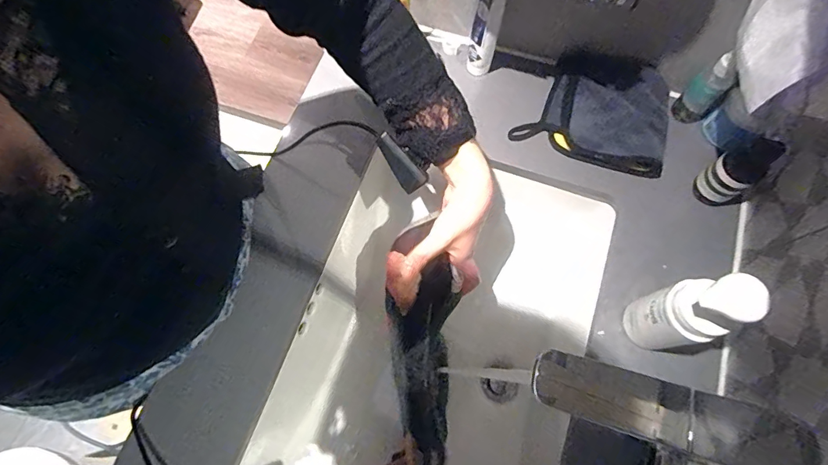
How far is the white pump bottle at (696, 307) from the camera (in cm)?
42.2
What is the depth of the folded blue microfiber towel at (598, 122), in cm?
57.6
